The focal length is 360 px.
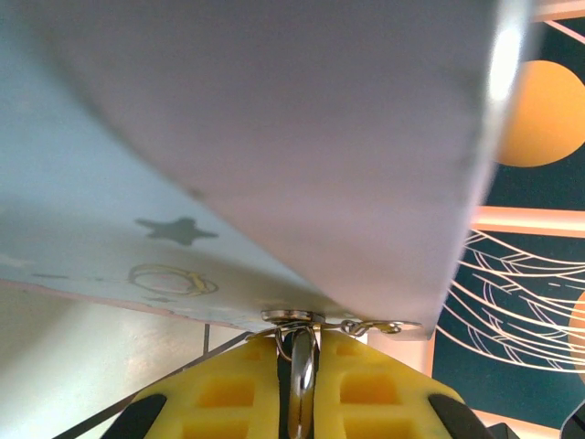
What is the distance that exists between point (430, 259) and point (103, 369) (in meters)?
0.105

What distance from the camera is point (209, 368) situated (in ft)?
0.240

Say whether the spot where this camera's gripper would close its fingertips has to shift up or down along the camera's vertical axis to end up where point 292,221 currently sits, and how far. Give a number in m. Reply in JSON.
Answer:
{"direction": "up", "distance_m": 0.034}

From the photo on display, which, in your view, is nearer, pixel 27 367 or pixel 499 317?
pixel 27 367

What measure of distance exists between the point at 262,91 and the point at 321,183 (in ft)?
0.050

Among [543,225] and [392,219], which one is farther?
[543,225]

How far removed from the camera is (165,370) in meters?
0.141

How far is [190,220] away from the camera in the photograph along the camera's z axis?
57 mm

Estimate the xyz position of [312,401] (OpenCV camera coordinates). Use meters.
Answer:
(0.004, 0.032, 0.064)

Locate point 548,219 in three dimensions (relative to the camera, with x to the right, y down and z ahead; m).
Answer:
(0.417, -0.004, 0.578)

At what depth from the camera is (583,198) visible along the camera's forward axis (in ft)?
1.844

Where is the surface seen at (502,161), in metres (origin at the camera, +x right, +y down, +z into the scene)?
(0.357, -0.101, 0.605)

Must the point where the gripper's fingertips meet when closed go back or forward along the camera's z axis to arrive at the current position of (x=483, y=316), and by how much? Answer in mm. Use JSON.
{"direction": "forward", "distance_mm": 517}

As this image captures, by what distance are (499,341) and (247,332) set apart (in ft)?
1.855

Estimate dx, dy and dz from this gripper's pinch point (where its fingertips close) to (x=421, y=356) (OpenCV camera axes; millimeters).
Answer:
(234, 207, 551)

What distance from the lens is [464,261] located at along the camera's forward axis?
622 mm

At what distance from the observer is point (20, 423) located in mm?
91

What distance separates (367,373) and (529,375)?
26.55 inches

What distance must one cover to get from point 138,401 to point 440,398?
5.2 centimetres

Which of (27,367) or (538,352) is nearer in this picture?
(27,367)

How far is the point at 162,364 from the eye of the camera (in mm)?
139

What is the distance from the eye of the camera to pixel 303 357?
0.070m

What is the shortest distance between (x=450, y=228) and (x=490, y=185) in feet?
2.104

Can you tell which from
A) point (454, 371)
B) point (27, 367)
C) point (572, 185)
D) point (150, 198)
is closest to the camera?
point (150, 198)

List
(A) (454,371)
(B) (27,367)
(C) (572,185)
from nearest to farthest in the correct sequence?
(B) (27,367) < (C) (572,185) < (A) (454,371)

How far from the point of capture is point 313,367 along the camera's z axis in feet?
0.228

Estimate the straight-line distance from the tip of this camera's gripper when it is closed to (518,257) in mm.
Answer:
626
